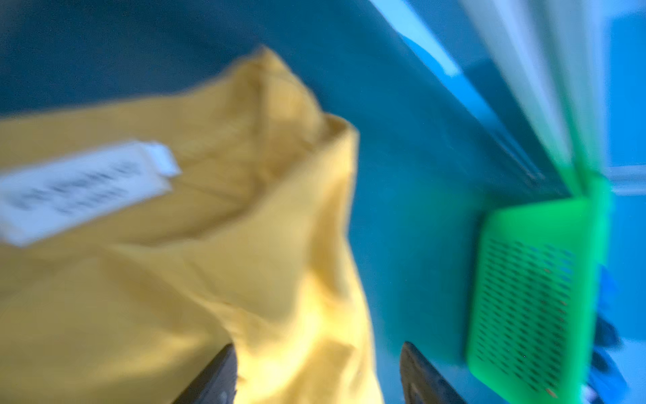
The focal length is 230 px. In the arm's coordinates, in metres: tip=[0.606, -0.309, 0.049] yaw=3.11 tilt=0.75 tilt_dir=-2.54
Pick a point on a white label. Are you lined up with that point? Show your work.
White label: at (59, 194)
Where the gripper would land, going straight down: (284, 310)
Offset right in the picture ≈ -0.075 m
Offset up in the picture ≈ 0.057 m
Picture right, in the arm's axes = (cos(yaw), sin(yaw)) = (cos(3.11), sin(3.11)) = (-1.000, 0.032)
Picture up, in the arm's axes = (-sin(yaw), cos(yaw)) = (-0.032, -1.000)
Move = offset right * picture right + offset up * picture up = -0.075 * (-1.000, 0.032) + 0.057 * (-0.032, -1.000) = (0.073, -0.059) m
Target = tip + move = (0.606, -0.309) + (0.073, -0.059) = (0.679, -0.368) m
Distance to move = sqrt(0.073^2 + (-0.059)^2) = 0.094 m
Lined up (within 0.02 m)? 0.094 >= 0.02, so no
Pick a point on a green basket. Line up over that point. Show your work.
Green basket: at (543, 243)
Where the gripper would land, going straight down: (284, 310)
Offset right in the picture ≈ 0.271 m
Offset up in the picture ≈ 0.009 m
Picture right, in the arm's axes = (cos(yaw), sin(yaw)) = (cos(3.11), sin(3.11)) = (-1.000, 0.032)
Picture up, in the arm's axes = (-sin(yaw), cos(yaw)) = (-0.032, -1.000)
Move = offset right * picture right + offset up * picture up = 0.271 * (-1.000, 0.032) + 0.009 * (-0.032, -1.000) = (-0.271, 0.000) m
Target = tip + move = (0.606, -0.309) + (-0.271, 0.000) = (0.335, -0.309) m
Distance to move = sqrt((-0.271)^2 + 0.000^2) = 0.271 m
Lined up before moving (within 0.02 m)? 0.271 >= 0.02, so no
